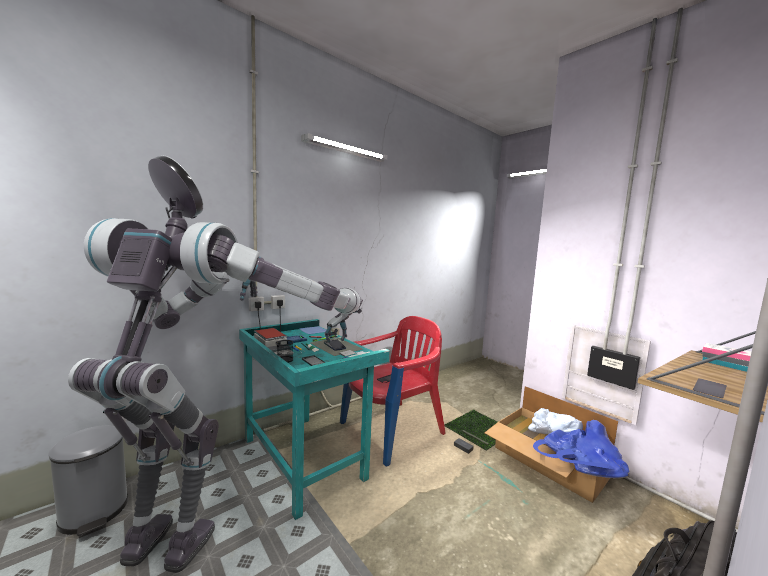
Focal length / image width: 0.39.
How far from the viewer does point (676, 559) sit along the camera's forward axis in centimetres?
115.6

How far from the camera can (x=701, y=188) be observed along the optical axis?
1.580m

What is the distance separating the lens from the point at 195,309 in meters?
1.816

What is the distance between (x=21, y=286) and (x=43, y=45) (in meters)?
1.015

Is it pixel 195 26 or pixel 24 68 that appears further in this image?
pixel 195 26

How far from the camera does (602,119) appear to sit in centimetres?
187.9

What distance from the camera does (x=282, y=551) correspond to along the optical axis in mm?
1352

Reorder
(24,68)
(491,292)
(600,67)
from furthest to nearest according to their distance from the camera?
1. (491,292)
2. (600,67)
3. (24,68)

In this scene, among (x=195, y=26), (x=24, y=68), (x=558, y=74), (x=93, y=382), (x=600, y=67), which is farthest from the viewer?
(x=558, y=74)

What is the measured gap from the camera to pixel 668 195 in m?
1.675

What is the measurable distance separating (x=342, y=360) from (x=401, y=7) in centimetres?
185.7

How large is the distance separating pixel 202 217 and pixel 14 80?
0.819m

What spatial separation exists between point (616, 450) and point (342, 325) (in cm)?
163.4

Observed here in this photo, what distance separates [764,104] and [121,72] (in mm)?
2927

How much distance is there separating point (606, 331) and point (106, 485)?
2.689 meters

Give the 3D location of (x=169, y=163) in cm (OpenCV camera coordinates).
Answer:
(-79.8, -46.3, 118.2)

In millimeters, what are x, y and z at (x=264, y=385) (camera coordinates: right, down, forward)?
(-807, 658, 2144)

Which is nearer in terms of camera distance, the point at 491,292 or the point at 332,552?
the point at 332,552

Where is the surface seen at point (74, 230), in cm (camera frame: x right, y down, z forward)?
(-141.8, -26.4, 145.6)

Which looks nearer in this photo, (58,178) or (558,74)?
(58,178)

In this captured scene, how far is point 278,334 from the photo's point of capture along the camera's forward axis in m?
1.848

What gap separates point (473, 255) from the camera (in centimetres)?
348.3

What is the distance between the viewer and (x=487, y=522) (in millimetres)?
1543
